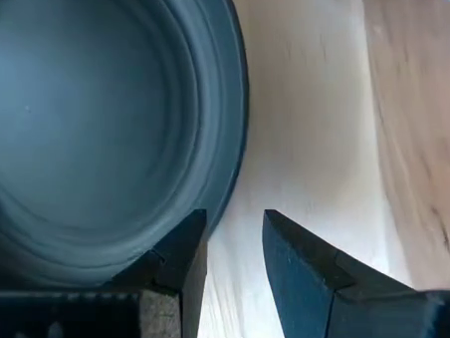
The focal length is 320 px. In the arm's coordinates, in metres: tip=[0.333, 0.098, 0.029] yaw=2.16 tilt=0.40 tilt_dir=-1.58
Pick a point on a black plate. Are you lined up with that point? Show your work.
Black plate: at (69, 86)
Going straight down, the gripper lands at: (259, 200)
Offset right in the picture ≈ -0.092 m
Offset up in the picture ≈ 0.053 m
Picture right, in the arm's axes = (cos(yaw), sin(yaw)) = (cos(2.16), sin(2.16)) = (-0.556, 0.831)
Picture up, in the arm's axes = (-sin(yaw), cos(yaw)) = (-0.831, -0.556)
Move = offset right × picture right + offset up × picture up = -0.092 × (-0.556, 0.831) + 0.053 × (-0.831, -0.556) = (0.007, -0.106) m
Target = tip + move = (0.333, 0.098) + (0.007, -0.106) = (0.340, -0.008) m
Distance to move = √(0.007² + (-0.106)²) = 0.106 m
Lined up (within 0.02 m)? 0.106 ≥ 0.02, so no
